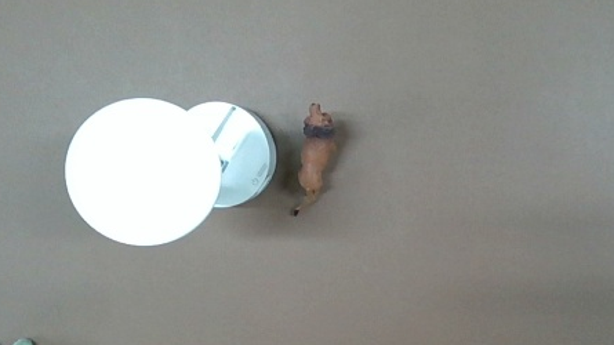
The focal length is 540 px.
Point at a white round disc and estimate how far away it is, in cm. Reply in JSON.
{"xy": [144, 171], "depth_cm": 41.7}
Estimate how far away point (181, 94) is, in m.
0.623
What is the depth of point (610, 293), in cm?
64.9
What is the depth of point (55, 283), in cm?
67.1
